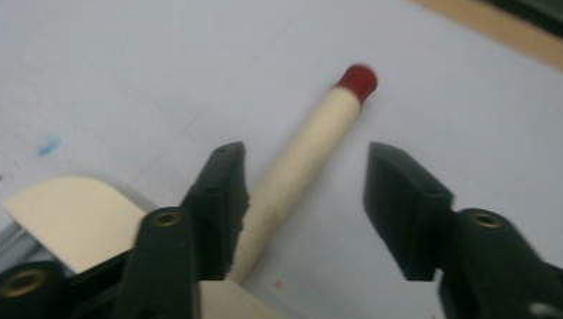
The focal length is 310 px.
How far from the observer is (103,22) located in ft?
0.65

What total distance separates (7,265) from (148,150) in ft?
0.23

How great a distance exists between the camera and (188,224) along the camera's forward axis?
0.07m

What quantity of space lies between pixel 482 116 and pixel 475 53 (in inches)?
2.64

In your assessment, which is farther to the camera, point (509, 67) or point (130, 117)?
point (509, 67)

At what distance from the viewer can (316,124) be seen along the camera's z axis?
163mm

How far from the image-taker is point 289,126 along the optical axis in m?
0.18

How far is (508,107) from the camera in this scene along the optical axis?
221 millimetres

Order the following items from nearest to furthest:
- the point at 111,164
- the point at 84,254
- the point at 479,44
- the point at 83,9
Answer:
the point at 84,254 → the point at 111,164 → the point at 83,9 → the point at 479,44

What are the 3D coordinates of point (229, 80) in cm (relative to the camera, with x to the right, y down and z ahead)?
(-3.2, -4.9, 19.1)

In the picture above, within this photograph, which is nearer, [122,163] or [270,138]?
[122,163]

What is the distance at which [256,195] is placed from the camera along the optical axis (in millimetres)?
145

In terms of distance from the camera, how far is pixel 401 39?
241 mm

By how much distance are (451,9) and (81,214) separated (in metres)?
0.34

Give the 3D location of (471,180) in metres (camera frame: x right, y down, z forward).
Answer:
(0.114, 0.012, 0.185)

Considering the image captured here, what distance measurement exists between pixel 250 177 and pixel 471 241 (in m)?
0.11

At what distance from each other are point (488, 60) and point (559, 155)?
88 mm

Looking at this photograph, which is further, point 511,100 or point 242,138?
point 511,100

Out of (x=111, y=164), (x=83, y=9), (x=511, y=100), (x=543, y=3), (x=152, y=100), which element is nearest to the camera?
(x=111, y=164)

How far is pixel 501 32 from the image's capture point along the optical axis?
0.28 m

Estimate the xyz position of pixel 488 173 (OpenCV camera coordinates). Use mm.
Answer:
(127, 8, 189)

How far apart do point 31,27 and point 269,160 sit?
6.58 inches

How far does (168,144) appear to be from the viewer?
16.3 centimetres
